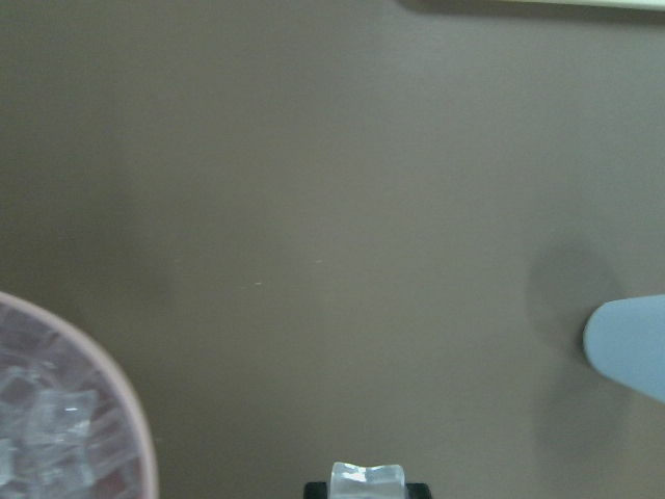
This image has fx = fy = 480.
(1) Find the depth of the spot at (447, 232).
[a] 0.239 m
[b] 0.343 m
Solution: b
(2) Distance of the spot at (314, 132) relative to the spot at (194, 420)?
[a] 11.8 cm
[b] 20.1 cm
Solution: b
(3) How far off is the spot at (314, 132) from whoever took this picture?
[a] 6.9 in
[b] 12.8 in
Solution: b
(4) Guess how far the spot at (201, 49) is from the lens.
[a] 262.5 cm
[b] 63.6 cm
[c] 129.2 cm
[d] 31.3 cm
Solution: d
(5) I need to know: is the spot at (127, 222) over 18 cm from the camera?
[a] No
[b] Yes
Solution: b
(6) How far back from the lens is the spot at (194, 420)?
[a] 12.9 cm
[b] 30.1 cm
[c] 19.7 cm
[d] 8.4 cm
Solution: b
